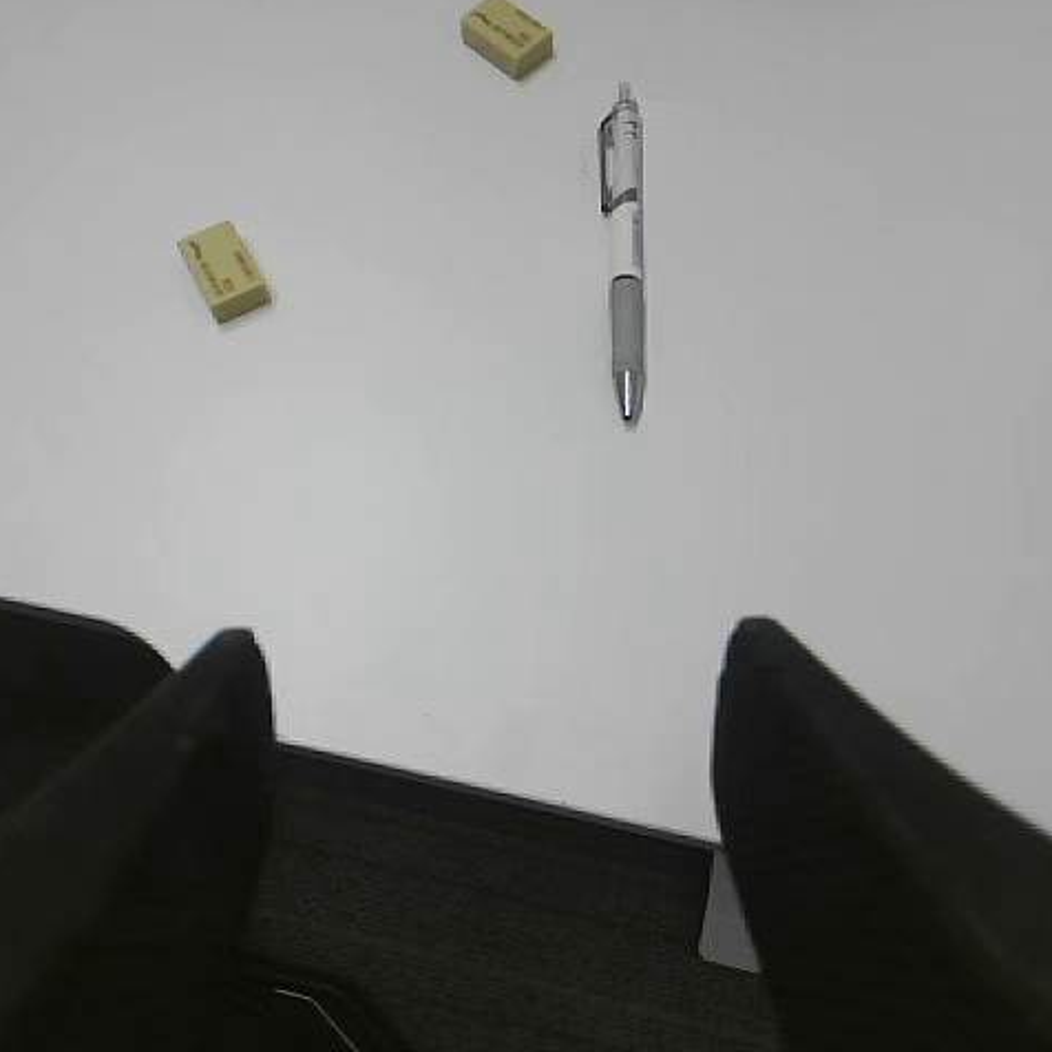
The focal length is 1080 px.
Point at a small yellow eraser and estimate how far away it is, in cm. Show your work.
Pixel: (228, 277)
Edges: (205, 231), (245, 310)
Span in pixels = √((245 − 205)² + (310 − 231)²) = 89 px
Physical span ≈ 3.3 cm
Distance from the camera = focal length × physical span / span in pixels = 1080 × 3.3 / 89 = 40.0 cm
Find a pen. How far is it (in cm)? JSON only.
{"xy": [622, 129], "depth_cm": 41.4}
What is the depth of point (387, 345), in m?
0.385
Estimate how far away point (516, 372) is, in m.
0.380
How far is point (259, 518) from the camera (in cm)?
35.9
